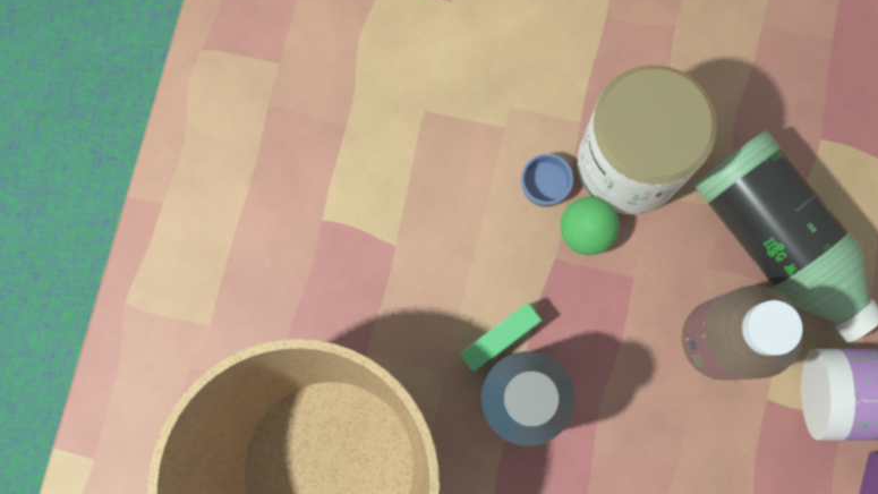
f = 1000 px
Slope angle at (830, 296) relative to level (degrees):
42°
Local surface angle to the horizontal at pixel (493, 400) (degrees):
59°
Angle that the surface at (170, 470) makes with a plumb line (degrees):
3°
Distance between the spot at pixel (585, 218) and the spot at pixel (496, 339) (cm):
10cm
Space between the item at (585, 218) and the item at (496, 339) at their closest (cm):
5cm
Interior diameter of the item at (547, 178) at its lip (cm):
3cm
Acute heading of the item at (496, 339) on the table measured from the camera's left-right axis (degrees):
37°
